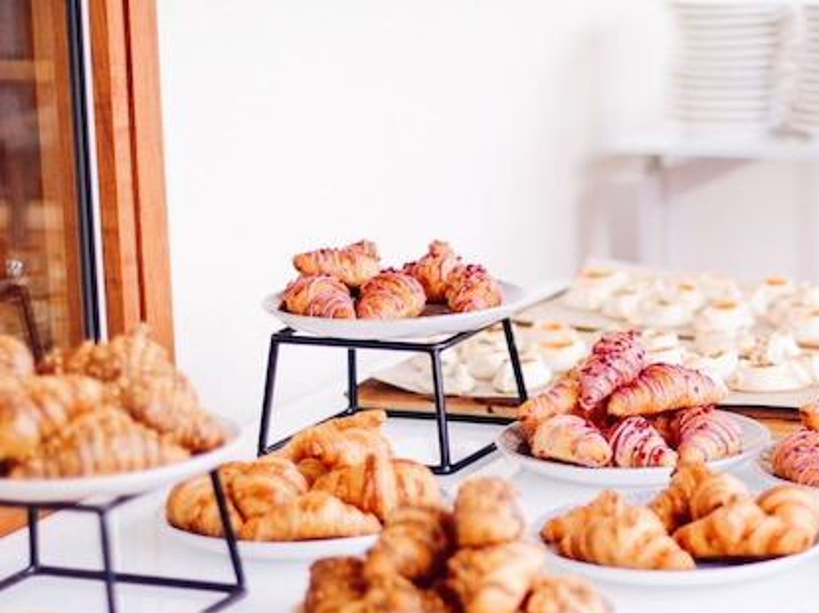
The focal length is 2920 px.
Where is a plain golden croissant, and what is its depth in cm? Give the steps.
Pixel: (99, 447)
Edges: (12, 471), (186, 449)
Apparent size = √((186 - 12)² + (471 - 449)²) = 175 px
Real size ≈ 12.3 cm
Distance from the camera = focal length × real size / apparent size = 2920 × 12.3 / 175 = 205.2 cm
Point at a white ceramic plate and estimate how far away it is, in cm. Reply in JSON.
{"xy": [685, 578], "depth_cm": 221.2}
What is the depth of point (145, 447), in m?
2.055
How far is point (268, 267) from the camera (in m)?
3.167
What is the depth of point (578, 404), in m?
2.586
